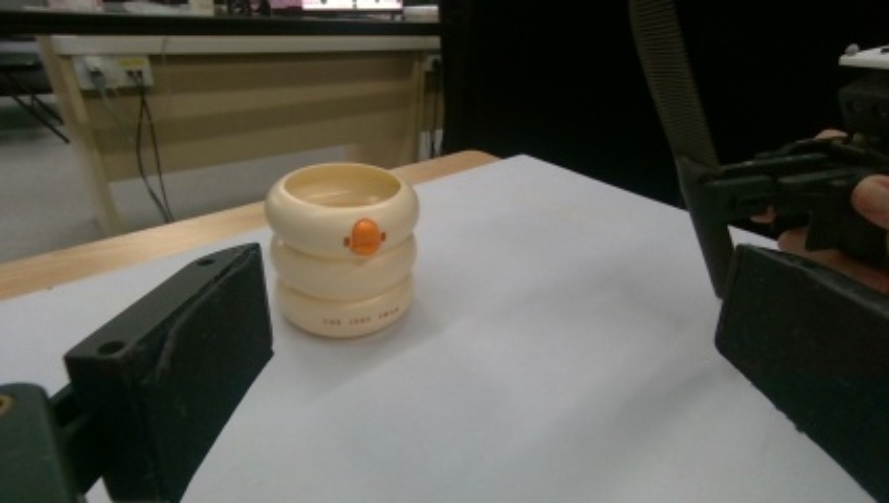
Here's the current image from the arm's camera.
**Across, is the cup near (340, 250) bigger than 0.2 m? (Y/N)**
N

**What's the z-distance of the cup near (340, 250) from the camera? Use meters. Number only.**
0.277

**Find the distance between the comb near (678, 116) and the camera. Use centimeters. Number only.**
25.1

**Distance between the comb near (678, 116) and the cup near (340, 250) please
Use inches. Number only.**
8.2

